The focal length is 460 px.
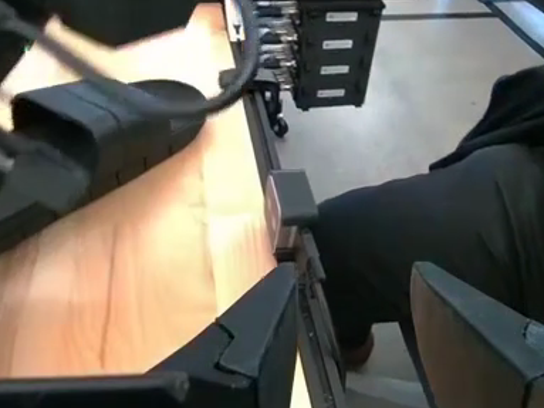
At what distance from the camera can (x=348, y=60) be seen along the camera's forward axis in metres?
0.711

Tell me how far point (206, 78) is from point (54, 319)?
0.961ft

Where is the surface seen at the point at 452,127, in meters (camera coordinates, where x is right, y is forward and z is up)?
(0.770, 1.893, 0.327)

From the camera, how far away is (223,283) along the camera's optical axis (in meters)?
0.318

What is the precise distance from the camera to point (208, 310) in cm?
30.3

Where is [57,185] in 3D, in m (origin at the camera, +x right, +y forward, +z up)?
(-0.107, 0.242, 0.009)

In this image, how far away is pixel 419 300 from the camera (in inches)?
3.78

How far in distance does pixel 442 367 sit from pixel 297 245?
217 mm

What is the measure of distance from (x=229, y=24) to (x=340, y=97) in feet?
0.832

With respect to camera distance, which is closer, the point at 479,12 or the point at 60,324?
the point at 60,324

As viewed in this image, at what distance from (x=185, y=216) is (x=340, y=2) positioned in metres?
0.451

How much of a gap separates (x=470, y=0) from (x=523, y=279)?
2930mm

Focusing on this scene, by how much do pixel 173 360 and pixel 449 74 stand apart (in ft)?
7.924

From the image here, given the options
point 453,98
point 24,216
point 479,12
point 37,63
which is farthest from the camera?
point 479,12

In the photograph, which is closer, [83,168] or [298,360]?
[298,360]

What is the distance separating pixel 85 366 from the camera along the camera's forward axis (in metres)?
0.278

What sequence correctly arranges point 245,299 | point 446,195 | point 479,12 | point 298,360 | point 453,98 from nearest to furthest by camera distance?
point 245,299 → point 298,360 → point 446,195 → point 453,98 → point 479,12

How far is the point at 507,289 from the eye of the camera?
576mm

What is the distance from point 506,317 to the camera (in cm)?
7.3

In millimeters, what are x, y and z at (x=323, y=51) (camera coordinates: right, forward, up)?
(79, 696, 232)

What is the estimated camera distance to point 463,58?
2.336m

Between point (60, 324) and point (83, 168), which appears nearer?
point (60, 324)

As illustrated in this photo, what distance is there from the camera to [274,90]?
1.637 feet
